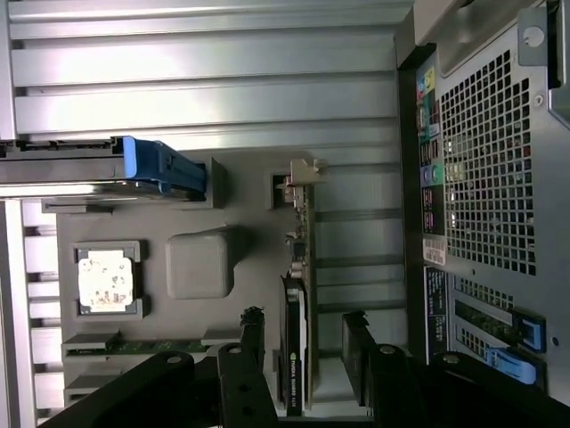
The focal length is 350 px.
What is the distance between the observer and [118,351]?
0.903ft

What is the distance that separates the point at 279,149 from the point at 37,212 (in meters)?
0.215

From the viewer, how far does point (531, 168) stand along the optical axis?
0.524 ft

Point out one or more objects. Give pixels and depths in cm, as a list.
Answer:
- upright gpu (293, 349): 22.0 cm

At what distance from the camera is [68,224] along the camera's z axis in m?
0.294

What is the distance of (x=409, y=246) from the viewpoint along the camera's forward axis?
0.287m

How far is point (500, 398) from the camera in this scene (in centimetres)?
8.0

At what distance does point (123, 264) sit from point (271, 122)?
168 mm

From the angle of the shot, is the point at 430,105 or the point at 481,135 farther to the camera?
the point at 430,105

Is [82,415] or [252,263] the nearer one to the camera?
[82,415]

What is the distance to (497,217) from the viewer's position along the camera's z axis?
0.622 feet

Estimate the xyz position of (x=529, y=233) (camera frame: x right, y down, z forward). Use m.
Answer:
(0.117, 0.007, 0.166)

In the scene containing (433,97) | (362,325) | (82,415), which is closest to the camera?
(82,415)

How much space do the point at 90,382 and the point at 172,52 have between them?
0.283 m

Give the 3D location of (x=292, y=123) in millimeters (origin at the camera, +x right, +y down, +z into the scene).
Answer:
(7, -81, 298)

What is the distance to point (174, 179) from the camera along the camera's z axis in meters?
0.181

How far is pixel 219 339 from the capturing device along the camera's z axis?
274mm

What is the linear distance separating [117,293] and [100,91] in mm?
172
